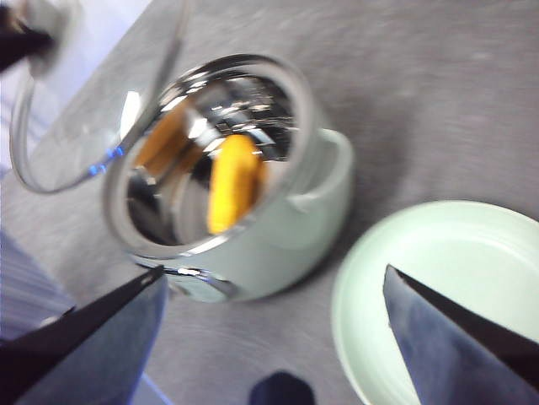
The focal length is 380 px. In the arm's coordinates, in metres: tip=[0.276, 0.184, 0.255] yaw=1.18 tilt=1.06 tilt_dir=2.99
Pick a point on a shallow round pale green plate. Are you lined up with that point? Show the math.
Shallow round pale green plate: at (472, 251)
Where the gripper would land, going straight down: (386, 397)
Gap right in the image ~ 0.094 m
Gap up in the image ~ 0.108 m
Image right, in the arm's axes = (cos(yaw), sin(yaw)) = (cos(1.18), sin(1.18)) = (0.381, 0.925)
Image up, in the arm's axes = (-sin(yaw), cos(yaw)) = (-0.925, 0.381)
Move = gap right * image right + gap up * image up = 0.094 * (0.381, 0.925) + 0.108 * (-0.925, 0.381) = (-0.064, 0.128) m
New position = tip + move = (0.276, 0.184) + (-0.064, 0.128) = (0.212, 0.312) m
Length of the move = sqrt((-0.064)**2 + 0.128**2) = 0.143 m
Lined up (within 0.02 m)? 0.143 >= 0.02, so no
